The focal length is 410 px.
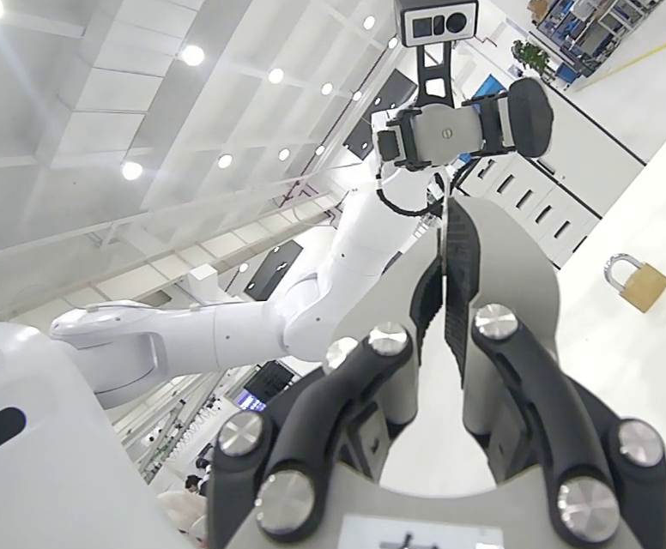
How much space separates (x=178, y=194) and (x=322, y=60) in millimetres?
2492

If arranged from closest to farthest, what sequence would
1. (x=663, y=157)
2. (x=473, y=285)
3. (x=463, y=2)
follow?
(x=473, y=285) < (x=463, y=2) < (x=663, y=157)

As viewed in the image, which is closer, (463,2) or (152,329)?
(463,2)

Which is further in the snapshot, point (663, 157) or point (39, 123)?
point (39, 123)

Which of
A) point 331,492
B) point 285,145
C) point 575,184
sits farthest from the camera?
point 285,145

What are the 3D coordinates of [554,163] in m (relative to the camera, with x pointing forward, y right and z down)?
(1.544, 0.939, -0.463)

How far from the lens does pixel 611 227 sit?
0.548 metres

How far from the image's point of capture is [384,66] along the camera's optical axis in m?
5.858

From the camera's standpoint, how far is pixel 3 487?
367 mm

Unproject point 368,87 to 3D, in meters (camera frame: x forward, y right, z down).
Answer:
(6.009, 0.561, -2.850)

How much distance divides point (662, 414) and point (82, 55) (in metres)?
3.775

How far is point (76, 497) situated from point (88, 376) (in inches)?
8.28

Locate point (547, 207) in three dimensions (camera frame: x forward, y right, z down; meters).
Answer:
(1.596, 0.927, -0.281)

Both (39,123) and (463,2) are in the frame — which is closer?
(463,2)

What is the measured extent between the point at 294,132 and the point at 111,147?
110.78 inches

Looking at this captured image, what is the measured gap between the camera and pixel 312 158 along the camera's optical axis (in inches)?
258.43

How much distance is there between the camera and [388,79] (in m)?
5.951

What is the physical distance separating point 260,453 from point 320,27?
5.478 meters

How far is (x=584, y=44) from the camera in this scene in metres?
4.153

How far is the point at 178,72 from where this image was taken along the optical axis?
149.88 inches

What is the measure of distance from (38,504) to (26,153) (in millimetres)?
3832

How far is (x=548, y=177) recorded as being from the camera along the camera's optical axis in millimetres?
1561

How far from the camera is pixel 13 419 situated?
394 millimetres
